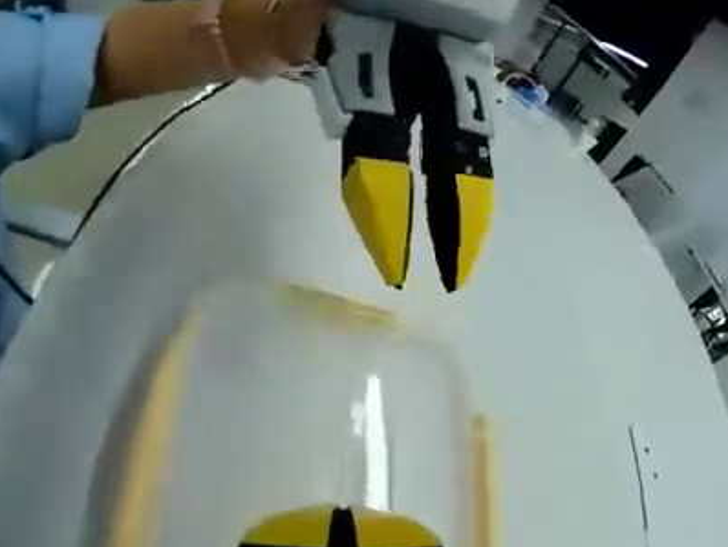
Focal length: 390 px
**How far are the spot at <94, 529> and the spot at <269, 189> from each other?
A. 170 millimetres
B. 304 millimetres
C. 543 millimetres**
B

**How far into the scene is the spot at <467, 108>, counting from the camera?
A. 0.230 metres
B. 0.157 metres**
B

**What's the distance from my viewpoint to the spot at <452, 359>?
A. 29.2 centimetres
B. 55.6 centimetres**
A

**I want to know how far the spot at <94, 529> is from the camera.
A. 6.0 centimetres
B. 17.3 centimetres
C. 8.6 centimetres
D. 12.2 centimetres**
D

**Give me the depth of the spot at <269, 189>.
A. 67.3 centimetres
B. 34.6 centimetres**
B

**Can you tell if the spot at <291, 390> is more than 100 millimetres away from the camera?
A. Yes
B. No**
A

